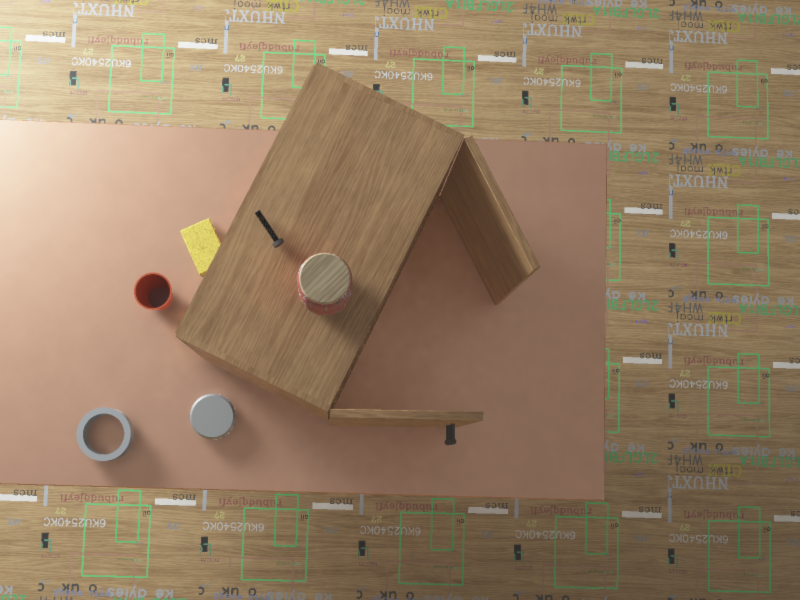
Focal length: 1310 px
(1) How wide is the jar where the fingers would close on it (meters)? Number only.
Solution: 0.08
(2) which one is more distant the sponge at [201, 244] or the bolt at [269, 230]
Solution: sponge
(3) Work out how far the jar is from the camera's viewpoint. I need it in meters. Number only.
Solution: 1.90
